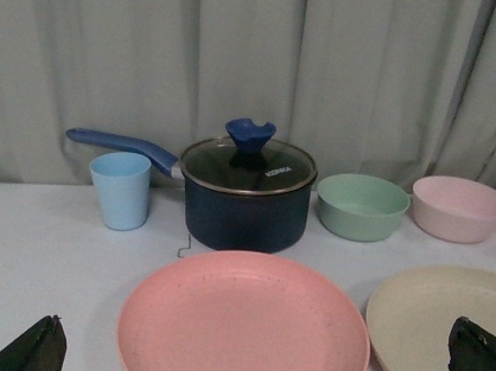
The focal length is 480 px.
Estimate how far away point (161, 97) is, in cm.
62.5
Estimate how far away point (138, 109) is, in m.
0.635
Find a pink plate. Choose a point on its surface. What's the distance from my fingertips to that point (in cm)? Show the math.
Where the fingertips would meet: at (245, 321), depth ≈ 10.2 cm
Pink plate: at (245, 344), depth ≈ 45.0 cm
Ahead = object depth − fingertip depth = 45.0 − 10.2 = 34.8 cm
Right of the fingertips ≈ 3.0 cm
Down from the fingertips ≈ 9.5 cm
Total distance = √(ahead² + right² + down²) = √(34.8² + 3.0² + 9.5²) = 36.2 cm
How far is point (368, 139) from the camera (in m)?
0.662
